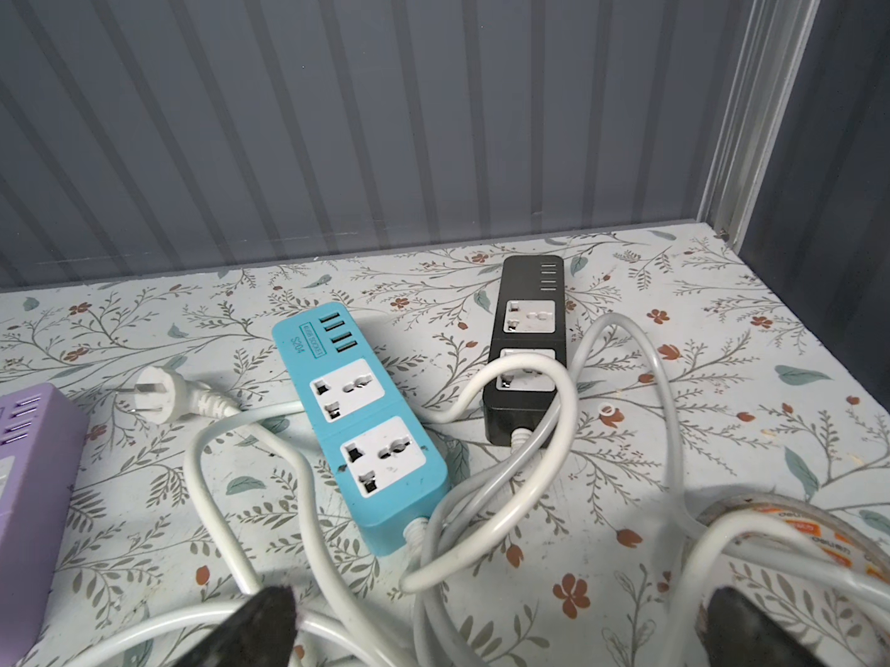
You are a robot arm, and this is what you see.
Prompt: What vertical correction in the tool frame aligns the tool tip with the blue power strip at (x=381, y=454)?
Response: Down: 44 millimeters

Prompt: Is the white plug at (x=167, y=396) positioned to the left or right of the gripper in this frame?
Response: Left

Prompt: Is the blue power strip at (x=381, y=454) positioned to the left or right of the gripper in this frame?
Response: Left

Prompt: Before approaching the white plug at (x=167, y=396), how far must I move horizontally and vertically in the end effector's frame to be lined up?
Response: Left: 209 millimeters, down: 42 millimeters

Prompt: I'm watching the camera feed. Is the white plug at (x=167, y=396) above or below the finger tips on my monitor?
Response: Above

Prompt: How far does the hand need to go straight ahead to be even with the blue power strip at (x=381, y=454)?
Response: Approx. 112 millimeters

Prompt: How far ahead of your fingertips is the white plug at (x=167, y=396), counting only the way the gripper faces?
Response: Approx. 162 millimeters

